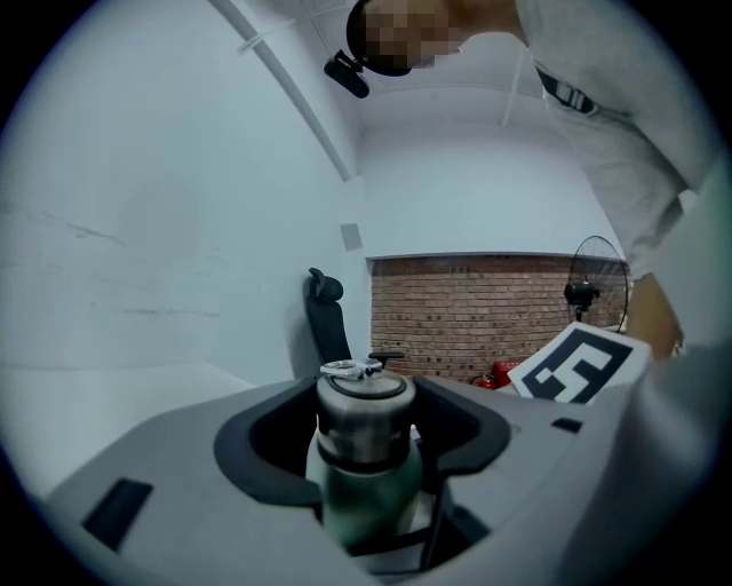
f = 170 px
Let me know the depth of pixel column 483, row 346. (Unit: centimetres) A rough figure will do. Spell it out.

One hundred thirty centimetres.

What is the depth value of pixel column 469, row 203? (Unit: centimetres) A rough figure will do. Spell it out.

One hundred thirty-one centimetres.

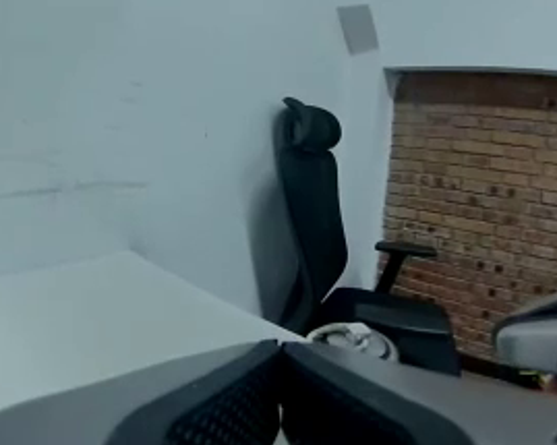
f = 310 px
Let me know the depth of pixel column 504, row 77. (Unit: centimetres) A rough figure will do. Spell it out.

One hundred seventeen centimetres.

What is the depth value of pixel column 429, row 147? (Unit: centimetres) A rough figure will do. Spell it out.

One hundred forty-three centimetres.

